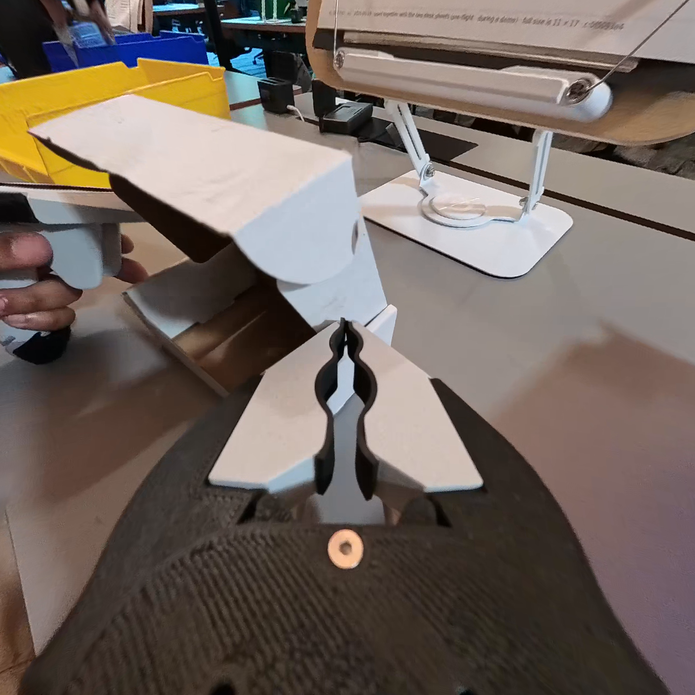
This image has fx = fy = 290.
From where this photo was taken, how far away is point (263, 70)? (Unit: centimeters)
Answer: Its depth is about 401.8 cm.
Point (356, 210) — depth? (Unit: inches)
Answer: About 4.2 in.
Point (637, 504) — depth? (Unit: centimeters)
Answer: Its depth is about 16.0 cm.
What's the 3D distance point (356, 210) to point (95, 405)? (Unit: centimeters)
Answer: ~22.5 cm
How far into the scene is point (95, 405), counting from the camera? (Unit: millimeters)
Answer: Estimated at 205 mm.
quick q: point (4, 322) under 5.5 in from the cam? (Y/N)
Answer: N.
